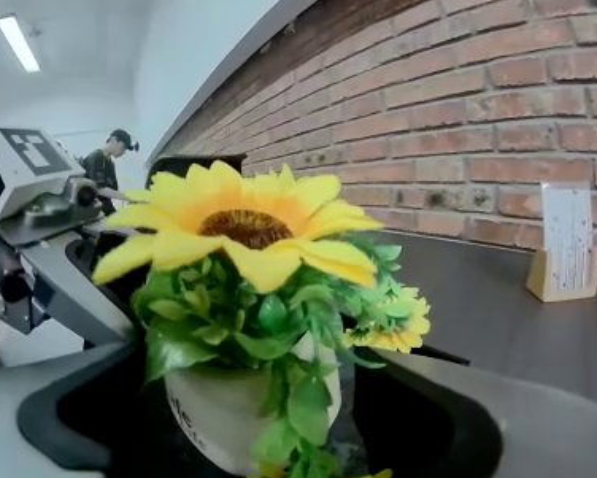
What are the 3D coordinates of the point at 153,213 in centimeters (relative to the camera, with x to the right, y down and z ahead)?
(-4.3, -0.8, 6.3)

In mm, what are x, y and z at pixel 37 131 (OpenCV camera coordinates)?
(-219, -95, 120)

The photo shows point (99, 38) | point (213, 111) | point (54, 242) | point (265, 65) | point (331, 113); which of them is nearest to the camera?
point (54, 242)

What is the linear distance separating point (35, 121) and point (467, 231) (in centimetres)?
450.0

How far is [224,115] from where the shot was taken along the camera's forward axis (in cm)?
113.7

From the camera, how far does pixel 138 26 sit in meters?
1.774

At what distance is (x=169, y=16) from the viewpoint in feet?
3.597

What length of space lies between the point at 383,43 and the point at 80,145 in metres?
4.089

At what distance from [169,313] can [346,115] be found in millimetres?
689

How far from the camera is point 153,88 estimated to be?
172.7cm

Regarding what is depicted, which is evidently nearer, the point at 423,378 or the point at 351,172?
the point at 423,378

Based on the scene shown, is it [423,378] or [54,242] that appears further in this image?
[54,242]

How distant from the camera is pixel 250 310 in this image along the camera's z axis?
64mm

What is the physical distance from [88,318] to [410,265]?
43.4cm

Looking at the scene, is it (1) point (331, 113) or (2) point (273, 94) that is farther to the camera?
(2) point (273, 94)

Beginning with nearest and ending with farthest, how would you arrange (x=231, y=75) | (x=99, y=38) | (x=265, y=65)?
(x=265, y=65) < (x=231, y=75) < (x=99, y=38)

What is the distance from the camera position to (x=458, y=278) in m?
0.341

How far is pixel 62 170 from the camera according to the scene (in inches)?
5.09

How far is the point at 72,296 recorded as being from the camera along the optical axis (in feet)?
0.306

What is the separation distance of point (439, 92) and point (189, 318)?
23.43 inches

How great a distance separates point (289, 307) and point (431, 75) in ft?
1.944

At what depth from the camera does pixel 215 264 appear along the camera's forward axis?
0.064 meters

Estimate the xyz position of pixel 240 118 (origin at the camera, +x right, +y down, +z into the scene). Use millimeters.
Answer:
(-255, -567, 1026)
